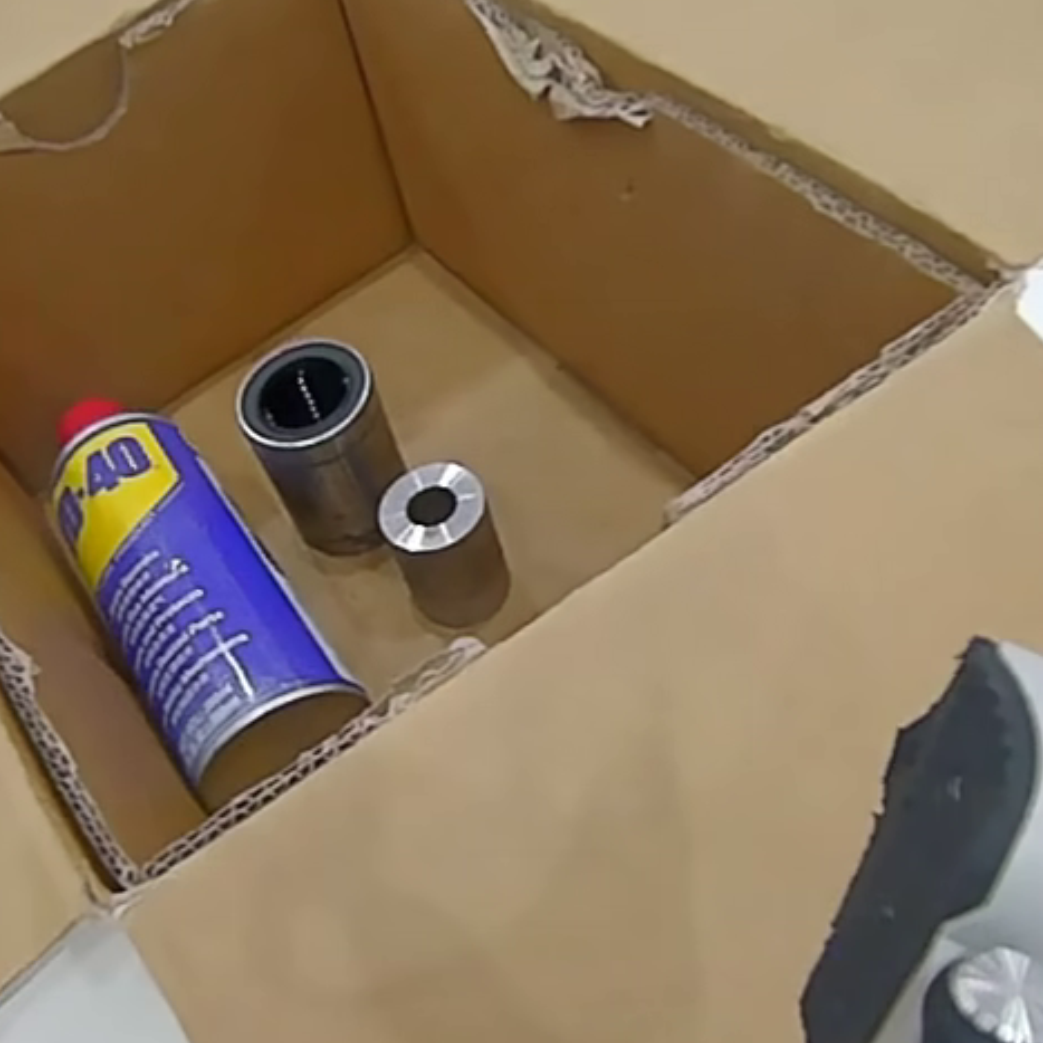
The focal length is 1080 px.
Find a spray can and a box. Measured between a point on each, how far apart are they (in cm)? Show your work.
Spray can: pixel (233, 673), depth ≈ 33.9 cm
Box: pixel (671, 148), depth ≈ 29.4 cm
Gap in the image plane ≈ 19.6 cm
Depth gap = 33.9 - 29.4 = 4.5 cm
Straight-line distance = sqrt(gap in the image plane^2 + depth gap^2) = sqrt(19.6^2 + 4.5^2) = 20.1 cm
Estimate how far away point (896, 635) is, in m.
0.205
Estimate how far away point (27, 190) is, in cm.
39.5
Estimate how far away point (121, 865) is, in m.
0.222
